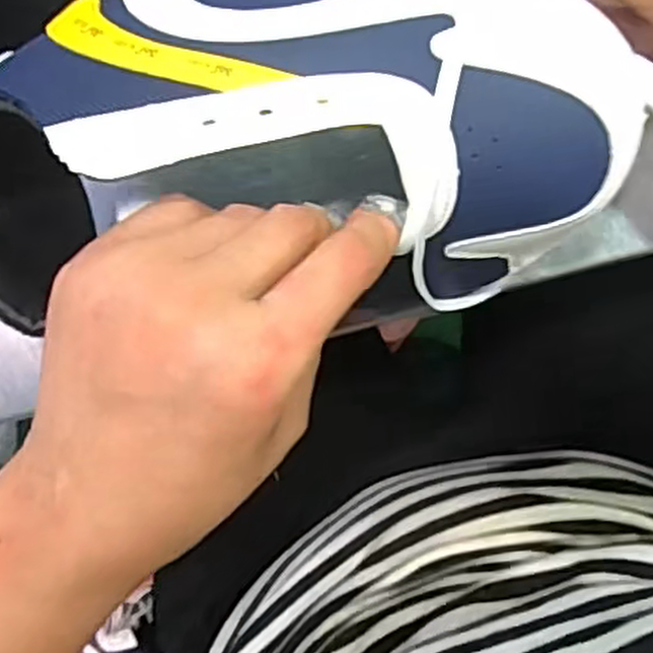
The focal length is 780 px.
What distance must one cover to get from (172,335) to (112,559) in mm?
67

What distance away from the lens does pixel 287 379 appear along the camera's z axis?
0.209 metres

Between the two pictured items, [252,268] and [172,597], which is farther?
[172,597]

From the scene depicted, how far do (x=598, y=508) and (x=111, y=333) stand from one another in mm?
252

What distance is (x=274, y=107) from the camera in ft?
0.771

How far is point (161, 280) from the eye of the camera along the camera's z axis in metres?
0.206

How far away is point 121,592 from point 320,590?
0.173m

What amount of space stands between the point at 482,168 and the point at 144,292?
11.2 centimetres

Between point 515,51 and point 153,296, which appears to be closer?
point 153,296

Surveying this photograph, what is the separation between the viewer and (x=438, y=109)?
0.237 meters

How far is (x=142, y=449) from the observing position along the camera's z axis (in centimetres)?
21.3

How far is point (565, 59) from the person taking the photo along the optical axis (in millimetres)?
240

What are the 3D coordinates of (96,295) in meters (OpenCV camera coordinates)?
(-0.062, -0.009, 0.213)

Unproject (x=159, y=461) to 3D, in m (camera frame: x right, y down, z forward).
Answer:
(-0.044, 0.035, 0.214)

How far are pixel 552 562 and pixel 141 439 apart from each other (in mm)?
172

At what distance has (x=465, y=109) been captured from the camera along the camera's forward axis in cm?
23.8

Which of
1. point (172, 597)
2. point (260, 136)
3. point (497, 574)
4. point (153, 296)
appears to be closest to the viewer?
point (153, 296)

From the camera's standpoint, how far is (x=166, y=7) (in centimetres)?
25.8

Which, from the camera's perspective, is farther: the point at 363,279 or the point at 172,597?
the point at 172,597

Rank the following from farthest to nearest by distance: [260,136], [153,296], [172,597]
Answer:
[172,597]
[260,136]
[153,296]

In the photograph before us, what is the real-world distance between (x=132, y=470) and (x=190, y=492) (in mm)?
16

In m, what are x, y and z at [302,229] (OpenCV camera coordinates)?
(-0.007, -0.029, 0.231)

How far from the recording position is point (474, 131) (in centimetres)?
24.0
